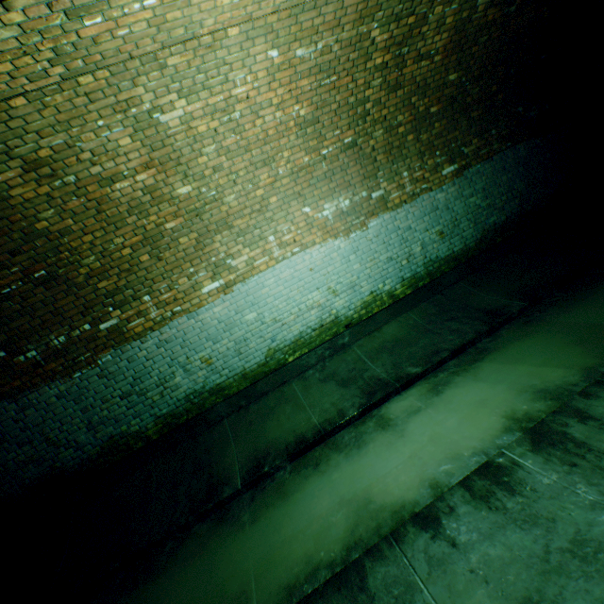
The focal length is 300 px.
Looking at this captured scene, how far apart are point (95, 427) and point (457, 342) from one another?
5762mm

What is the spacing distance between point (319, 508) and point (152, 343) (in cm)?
339

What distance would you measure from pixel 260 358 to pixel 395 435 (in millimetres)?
2555

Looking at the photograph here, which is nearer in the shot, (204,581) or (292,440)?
(204,581)

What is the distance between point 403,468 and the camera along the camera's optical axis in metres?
3.15

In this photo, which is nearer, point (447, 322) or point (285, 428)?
point (285, 428)

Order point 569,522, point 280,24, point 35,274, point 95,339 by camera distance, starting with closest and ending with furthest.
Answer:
point 569,522 < point 280,24 < point 35,274 < point 95,339

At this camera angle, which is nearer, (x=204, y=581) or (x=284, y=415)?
(x=204, y=581)

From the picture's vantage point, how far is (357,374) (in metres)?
4.96

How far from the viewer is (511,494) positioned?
7.60 feet

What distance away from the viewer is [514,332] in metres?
4.44

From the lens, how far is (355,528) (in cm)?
279

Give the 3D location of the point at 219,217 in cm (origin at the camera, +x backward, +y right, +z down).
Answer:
(-474, -130, -133)

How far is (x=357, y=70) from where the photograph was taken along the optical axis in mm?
4406

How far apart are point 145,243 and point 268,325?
2290mm

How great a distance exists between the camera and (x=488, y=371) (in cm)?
393

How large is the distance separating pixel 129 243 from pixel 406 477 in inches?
182

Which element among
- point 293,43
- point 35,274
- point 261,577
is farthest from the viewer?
point 35,274

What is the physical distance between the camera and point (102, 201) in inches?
156

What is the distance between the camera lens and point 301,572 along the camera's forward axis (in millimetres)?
2645

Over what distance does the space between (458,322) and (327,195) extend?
3.11 metres

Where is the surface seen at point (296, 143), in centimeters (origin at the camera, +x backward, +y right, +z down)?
(-470, -8, -246)

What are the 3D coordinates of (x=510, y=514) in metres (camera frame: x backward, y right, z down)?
(-2.19, 1.51, 1.54)
